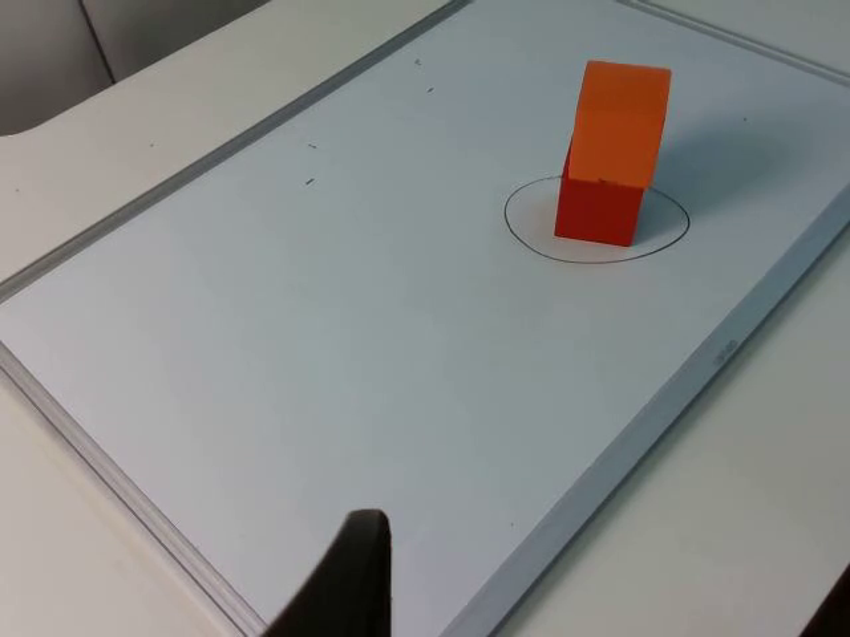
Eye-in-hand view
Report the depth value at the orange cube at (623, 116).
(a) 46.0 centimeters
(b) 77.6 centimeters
(a) 46.0 centimeters

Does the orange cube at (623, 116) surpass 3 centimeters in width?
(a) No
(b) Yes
(b) Yes

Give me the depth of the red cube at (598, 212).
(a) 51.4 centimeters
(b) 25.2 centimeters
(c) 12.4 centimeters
(a) 51.4 centimeters

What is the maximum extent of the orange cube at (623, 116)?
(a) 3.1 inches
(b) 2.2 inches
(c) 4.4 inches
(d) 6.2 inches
(c) 4.4 inches

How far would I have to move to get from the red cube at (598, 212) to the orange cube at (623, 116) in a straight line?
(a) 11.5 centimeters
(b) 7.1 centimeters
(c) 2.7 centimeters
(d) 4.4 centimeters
(b) 7.1 centimeters

